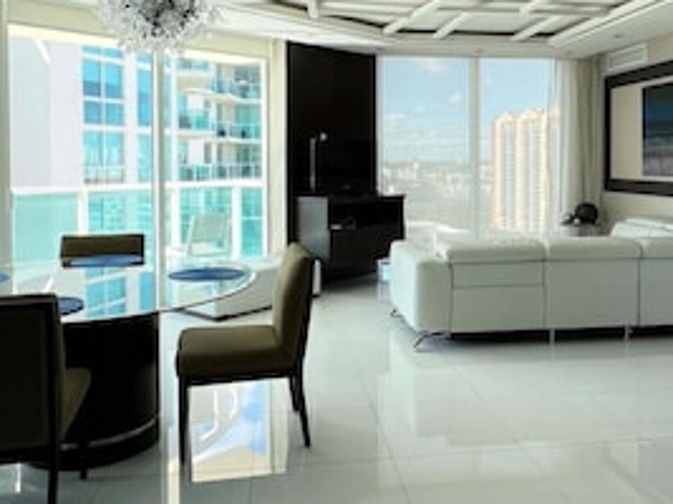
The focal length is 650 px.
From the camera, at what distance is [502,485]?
2.76 meters

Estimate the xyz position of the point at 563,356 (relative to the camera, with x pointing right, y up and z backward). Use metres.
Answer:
(1.59, -0.70, -4.53)

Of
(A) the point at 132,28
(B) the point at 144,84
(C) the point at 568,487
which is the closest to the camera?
(C) the point at 568,487

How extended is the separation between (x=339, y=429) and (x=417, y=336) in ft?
6.00

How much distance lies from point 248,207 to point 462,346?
3.23m

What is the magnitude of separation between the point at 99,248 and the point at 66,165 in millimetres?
2012

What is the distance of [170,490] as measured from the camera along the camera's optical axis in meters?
2.80

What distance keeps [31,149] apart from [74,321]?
350cm

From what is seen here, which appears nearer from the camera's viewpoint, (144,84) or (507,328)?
(507,328)

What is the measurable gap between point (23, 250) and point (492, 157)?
5141 mm

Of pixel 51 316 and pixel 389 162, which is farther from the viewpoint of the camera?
pixel 389 162

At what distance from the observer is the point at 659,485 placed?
8.92 feet

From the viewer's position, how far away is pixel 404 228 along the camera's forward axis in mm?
7449

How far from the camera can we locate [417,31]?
22.4ft

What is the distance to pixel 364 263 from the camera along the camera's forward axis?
701 centimetres

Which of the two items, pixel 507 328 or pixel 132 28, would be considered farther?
pixel 507 328

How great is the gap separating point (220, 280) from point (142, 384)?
1.88 ft

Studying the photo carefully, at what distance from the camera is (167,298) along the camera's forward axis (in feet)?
9.47

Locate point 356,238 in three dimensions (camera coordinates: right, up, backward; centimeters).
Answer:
(23, 18, -688)

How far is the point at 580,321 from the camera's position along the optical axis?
4725mm

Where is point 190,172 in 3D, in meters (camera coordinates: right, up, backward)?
(-1.42, 0.81, -6.47)

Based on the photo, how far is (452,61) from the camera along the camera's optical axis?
756 centimetres

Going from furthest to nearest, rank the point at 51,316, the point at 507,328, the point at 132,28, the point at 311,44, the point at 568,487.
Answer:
the point at 311,44, the point at 507,328, the point at 132,28, the point at 568,487, the point at 51,316
